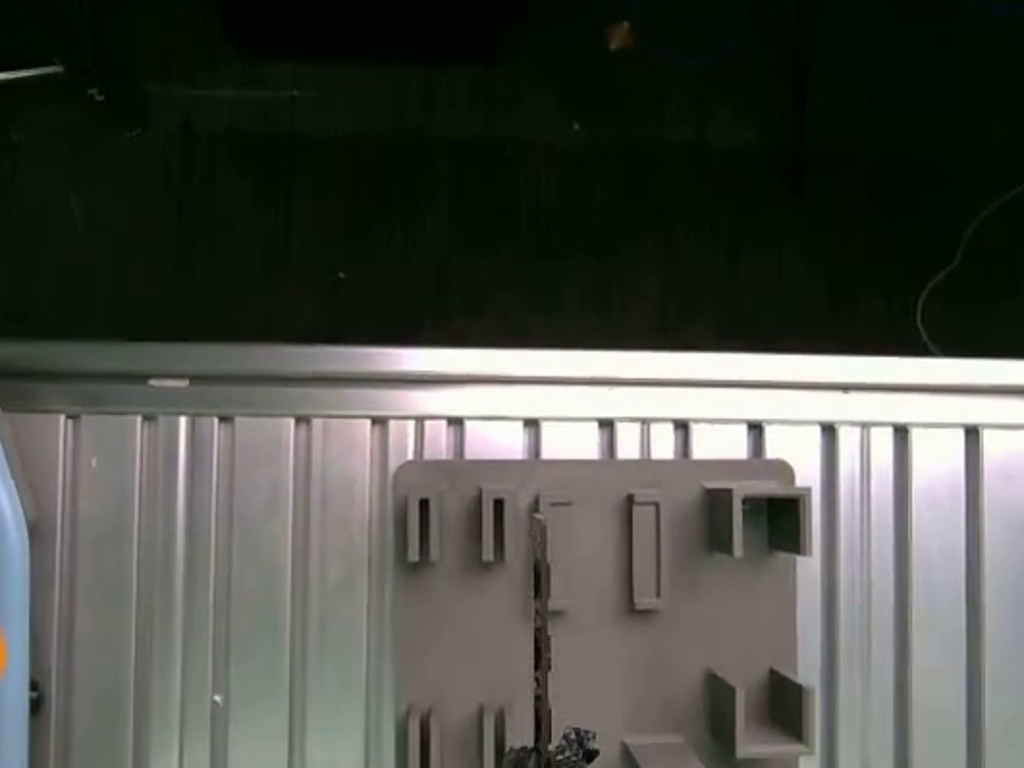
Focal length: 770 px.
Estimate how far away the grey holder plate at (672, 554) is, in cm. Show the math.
Physical size ~ 20.3 cm
Edges: (400, 656), (795, 654)
Size in the image = sqrt((795 - 400)**2 + (656 - 654)**2) = 395 px
Distance = focal length * physical size / size in the image = 770 * 20.3 / 395 = 39.6 cm
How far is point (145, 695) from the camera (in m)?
0.389
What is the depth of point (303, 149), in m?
1.173
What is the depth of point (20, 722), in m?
0.347
